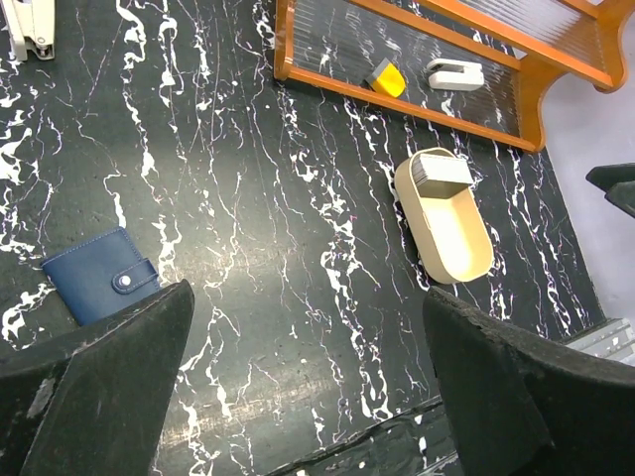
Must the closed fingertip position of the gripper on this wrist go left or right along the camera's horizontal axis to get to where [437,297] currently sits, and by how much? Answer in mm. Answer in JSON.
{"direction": "right", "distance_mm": 45}

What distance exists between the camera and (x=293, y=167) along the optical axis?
0.491 m

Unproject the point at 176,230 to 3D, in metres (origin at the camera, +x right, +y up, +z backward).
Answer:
(-0.143, 0.011, -0.412)

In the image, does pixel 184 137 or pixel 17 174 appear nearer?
pixel 17 174

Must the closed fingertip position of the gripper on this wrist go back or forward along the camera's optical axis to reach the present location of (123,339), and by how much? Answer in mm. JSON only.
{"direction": "back", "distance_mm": 54}

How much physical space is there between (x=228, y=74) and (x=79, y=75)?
0.164 meters

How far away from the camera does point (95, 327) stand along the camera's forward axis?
3.82 inches

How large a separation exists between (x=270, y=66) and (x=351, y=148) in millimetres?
152

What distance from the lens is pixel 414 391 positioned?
494 mm

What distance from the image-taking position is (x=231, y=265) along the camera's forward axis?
430 mm

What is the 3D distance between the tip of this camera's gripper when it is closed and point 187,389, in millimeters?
292

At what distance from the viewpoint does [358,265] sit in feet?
1.639

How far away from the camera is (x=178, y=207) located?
0.419m

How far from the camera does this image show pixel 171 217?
41.3 cm

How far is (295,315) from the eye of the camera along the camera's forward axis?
17.63 inches

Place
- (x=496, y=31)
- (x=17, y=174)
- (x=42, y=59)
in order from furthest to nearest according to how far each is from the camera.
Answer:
(x=496, y=31)
(x=42, y=59)
(x=17, y=174)

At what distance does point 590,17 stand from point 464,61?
19.4 cm

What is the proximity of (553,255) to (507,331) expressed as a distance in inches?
27.28

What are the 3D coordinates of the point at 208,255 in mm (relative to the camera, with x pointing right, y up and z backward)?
(-110, -16, -421)

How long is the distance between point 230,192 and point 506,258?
0.450m

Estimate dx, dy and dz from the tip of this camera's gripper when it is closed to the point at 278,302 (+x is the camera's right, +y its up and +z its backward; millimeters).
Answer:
(-35, -52, -294)

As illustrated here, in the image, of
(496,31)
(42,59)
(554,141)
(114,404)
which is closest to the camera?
(114,404)

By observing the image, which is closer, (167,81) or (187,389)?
(187,389)

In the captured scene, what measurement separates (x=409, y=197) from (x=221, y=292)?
277 millimetres

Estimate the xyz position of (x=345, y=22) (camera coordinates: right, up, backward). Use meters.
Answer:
(0.054, 0.333, -0.587)

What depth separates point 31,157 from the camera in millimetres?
370

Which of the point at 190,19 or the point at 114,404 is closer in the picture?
the point at 114,404
